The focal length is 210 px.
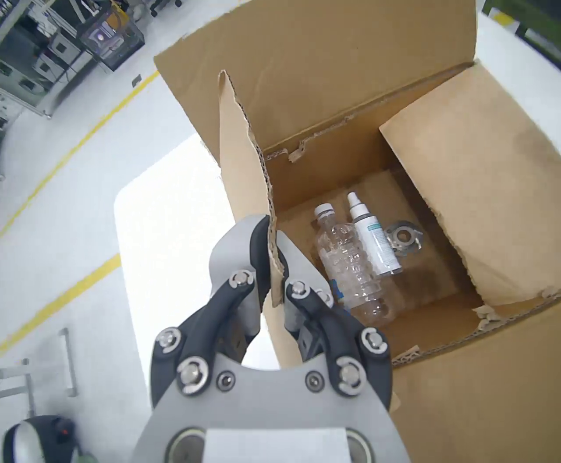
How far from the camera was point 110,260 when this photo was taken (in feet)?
4.774

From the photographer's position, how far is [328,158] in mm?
299

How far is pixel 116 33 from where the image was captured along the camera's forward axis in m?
1.815

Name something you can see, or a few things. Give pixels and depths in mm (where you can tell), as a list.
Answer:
- metal ring (405,236)
- clear plastic bottle (345,268)
- white spray bottle (371,236): 305 mm

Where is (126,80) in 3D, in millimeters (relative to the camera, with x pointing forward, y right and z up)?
(1904, -1425, 1476)

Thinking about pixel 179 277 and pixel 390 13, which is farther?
pixel 179 277

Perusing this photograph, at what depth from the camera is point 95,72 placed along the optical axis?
2.176 metres

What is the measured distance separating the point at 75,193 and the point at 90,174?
23.3cm

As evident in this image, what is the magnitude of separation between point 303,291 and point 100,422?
198.1 cm

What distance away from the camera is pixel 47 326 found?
1.562 m

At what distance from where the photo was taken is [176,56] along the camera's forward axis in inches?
7.51

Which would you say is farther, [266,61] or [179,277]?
[179,277]

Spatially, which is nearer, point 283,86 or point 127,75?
point 283,86

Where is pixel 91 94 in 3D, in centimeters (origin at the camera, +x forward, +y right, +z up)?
(208.9, -195.7, 149.3)

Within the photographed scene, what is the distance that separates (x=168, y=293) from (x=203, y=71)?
42.8cm

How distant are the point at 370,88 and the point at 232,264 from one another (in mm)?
250

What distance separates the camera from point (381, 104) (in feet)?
0.779

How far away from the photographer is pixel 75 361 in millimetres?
1375
